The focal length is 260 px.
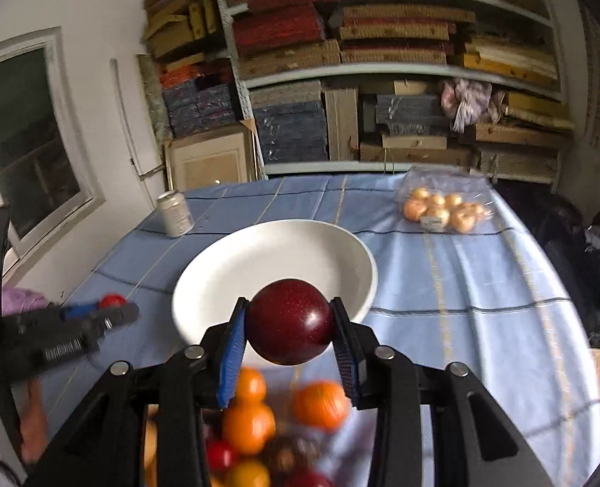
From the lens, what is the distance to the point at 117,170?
1146 millimetres

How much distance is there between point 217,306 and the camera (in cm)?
31.3

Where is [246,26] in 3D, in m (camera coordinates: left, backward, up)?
(0.241, -0.871, 1.050)

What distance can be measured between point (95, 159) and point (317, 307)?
4.964ft

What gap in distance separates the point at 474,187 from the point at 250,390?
1.420 ft

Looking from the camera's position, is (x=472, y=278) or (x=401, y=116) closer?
(x=472, y=278)

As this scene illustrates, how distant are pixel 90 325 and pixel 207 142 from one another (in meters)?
1.407

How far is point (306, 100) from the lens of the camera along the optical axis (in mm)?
1166

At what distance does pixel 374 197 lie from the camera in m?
0.501

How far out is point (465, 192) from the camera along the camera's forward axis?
0.349 m

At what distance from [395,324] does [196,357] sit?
0.788ft

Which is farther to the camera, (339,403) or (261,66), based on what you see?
(261,66)

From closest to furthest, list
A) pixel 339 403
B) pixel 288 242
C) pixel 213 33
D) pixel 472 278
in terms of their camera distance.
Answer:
1. pixel 339 403
2. pixel 472 278
3. pixel 288 242
4. pixel 213 33

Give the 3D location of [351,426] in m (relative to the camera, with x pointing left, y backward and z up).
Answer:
(-0.047, -0.177, -0.160)

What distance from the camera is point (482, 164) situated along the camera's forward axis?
99.0 centimetres

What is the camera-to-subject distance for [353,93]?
1.104 meters

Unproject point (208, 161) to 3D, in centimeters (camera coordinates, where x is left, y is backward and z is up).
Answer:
(52.2, -134.6, 47.7)

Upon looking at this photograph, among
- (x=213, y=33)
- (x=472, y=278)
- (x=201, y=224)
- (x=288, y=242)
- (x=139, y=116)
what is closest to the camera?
(x=472, y=278)

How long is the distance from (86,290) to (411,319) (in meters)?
0.559

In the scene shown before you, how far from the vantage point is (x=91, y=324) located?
11.4cm

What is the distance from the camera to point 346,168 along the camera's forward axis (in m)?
1.296

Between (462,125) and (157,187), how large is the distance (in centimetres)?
178.7

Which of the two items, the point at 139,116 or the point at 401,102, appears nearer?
the point at 401,102
